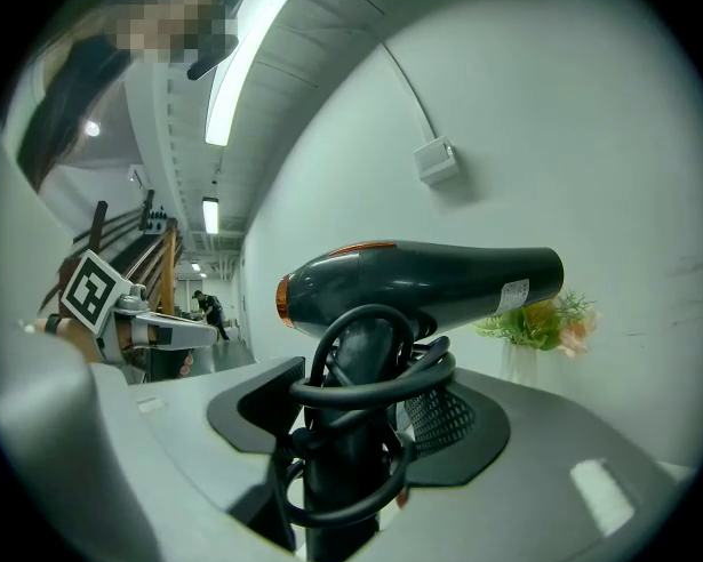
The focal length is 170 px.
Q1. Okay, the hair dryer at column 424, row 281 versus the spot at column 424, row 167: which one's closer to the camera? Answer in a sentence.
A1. The hair dryer at column 424, row 281 is in front.

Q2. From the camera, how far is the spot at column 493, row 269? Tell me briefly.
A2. About 102 mm from the camera.

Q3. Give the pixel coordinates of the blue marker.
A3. This photo doesn't show any blue marker.

